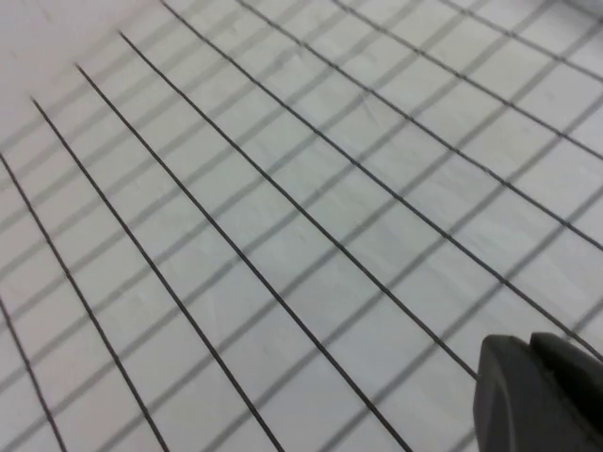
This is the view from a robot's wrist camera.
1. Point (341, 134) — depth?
About 38.6 centimetres.
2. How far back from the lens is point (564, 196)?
Somewhere near 32.3 centimetres.
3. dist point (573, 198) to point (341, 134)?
I'd say 14.8 centimetres.
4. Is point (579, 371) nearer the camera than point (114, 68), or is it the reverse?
Point (579, 371).
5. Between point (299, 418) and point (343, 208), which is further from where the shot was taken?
Point (343, 208) is deeper.
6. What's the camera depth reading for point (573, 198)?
Roughly 32.1 centimetres from the viewpoint.
